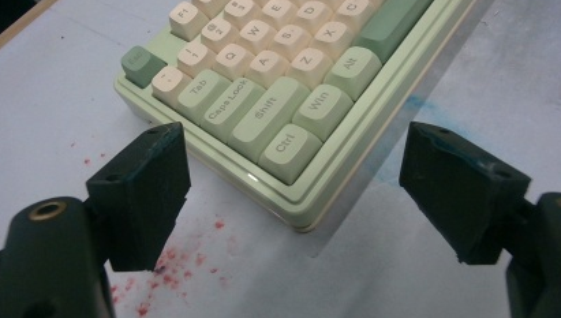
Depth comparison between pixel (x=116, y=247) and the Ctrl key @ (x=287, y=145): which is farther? The Ctrl key @ (x=287, y=145).
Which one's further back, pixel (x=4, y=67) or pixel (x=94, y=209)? Pixel (x=4, y=67).
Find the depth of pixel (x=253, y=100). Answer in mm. 136 mm.
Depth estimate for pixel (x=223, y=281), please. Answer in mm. 129 mm.
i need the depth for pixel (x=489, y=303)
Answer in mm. 100 mm.
